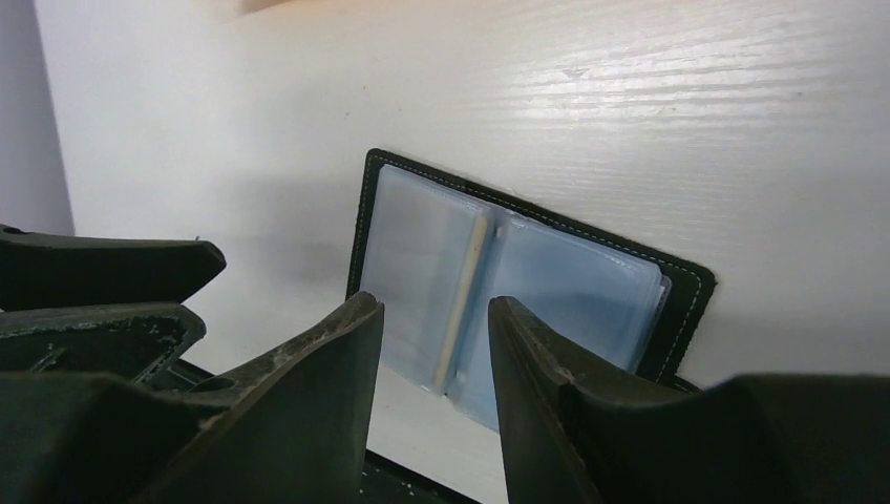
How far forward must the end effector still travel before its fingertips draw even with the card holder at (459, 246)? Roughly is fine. The card holder at (459, 246): 5 cm.
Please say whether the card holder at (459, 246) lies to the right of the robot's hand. Yes.
